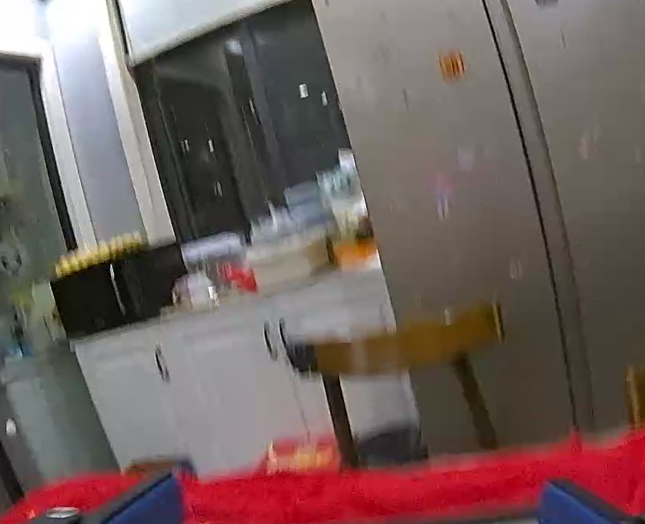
Tell me the distance from the viewpoint to the surface at 9,398. Measure in m. Return JSON.
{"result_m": 1.98}
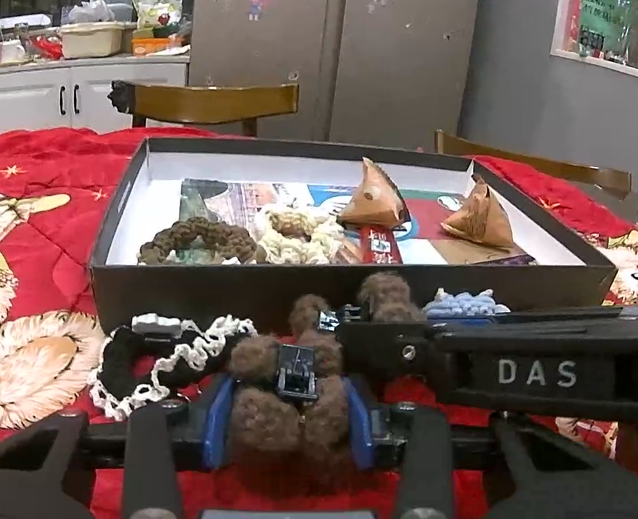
Tell me the distance from the viewpoint to the surface at 131,212. Measure in m. Return JSON.
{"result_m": 0.29}
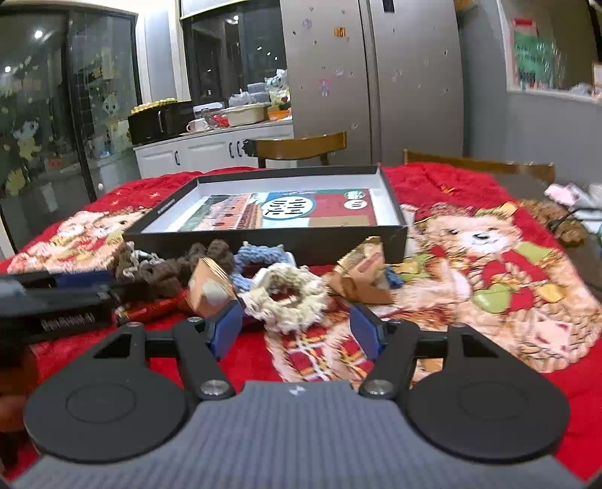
Tell me the distance from the viewpoint to the surface at 60,216. Measure in m. Return JSON.
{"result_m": 1.39}
